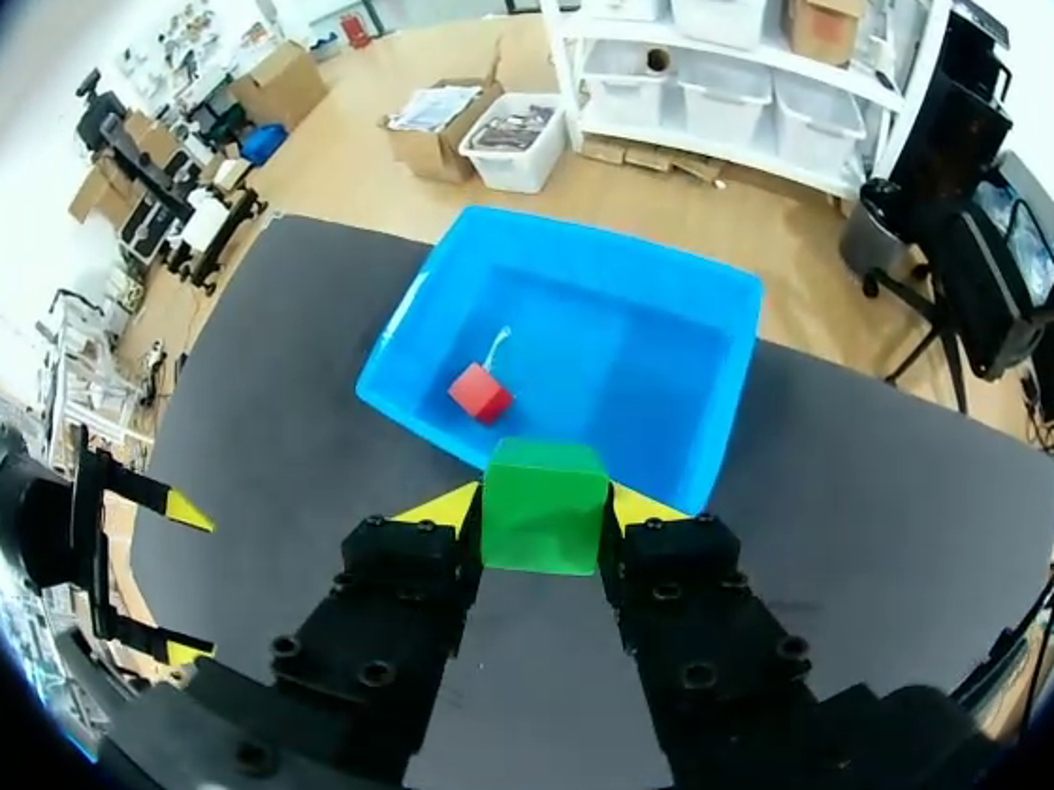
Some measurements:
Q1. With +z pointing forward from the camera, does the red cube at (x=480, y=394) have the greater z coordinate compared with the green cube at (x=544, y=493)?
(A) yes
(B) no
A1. (A)

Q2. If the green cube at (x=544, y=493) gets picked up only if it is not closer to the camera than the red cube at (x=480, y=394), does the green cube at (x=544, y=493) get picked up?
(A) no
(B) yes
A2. (A)

